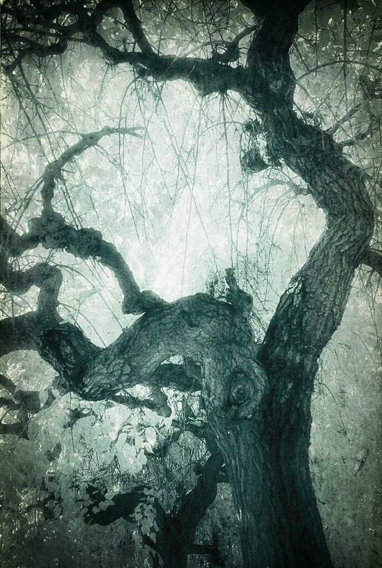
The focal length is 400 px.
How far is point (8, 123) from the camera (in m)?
1.519
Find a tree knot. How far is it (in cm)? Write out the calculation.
Position in the image: (245, 394)
Endpoints: (235, 419), (259, 365)
Size in the image = √((259 - 235)² + (419 - 365)²) = 59 px
Physical size ≈ 20.0 cm
Distance = focal length · physical size / size in the image = 400 · 20.0 / 59 = 135.6 cm
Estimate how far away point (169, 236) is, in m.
1.531
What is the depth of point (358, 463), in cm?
156.3
